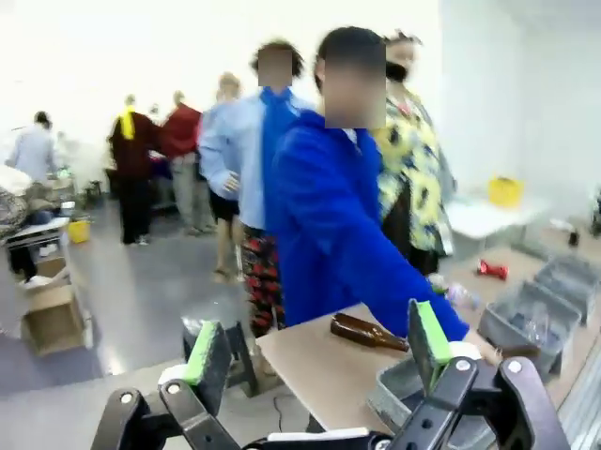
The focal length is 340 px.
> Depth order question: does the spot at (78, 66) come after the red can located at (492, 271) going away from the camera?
yep
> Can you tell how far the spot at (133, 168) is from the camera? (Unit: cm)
292.8 centimeters.
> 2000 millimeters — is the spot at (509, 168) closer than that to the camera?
nope
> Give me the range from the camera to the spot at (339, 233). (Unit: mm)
606 millimeters from the camera.
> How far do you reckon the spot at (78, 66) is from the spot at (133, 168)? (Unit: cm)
The distance is about 153.4 centimeters.
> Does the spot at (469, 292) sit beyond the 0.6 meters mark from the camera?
yep
